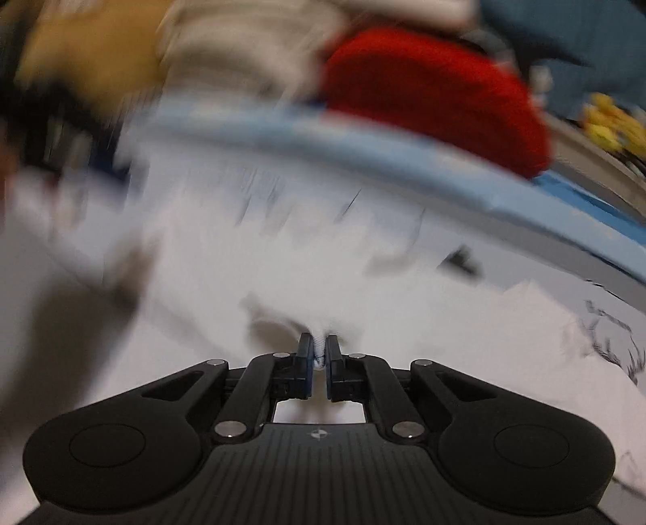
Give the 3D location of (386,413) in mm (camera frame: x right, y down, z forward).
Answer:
(15, 33, 64)

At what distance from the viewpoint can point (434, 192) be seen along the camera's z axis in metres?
0.476

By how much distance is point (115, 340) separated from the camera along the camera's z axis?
0.227 meters

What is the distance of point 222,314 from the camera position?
26.4 cm

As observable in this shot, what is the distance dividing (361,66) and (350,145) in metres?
0.223

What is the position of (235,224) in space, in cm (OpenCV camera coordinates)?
(-10.6, -5.7, 35.8)

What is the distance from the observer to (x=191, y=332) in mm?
246

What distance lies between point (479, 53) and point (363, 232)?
2.003 feet

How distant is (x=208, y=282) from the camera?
28.8 centimetres

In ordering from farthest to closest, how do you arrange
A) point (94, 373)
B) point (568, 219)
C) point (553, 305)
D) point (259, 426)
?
point (568, 219), point (553, 305), point (94, 373), point (259, 426)

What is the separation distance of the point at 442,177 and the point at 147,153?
565 mm

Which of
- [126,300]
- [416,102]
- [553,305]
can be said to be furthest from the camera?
[416,102]

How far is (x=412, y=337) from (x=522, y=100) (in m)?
0.589

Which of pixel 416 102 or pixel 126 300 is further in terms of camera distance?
pixel 416 102

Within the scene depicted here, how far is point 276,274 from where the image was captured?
305mm

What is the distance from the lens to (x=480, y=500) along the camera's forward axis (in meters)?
0.034

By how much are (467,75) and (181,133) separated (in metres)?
0.627

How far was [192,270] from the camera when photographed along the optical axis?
29.8 cm

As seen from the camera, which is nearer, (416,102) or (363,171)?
(363,171)

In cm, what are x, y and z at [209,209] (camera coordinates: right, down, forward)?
(-14.9, -8.1, 37.6)

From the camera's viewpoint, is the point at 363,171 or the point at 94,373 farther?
the point at 363,171

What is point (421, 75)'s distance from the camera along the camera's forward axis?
0.522 m

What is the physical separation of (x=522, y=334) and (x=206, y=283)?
1.124 feet
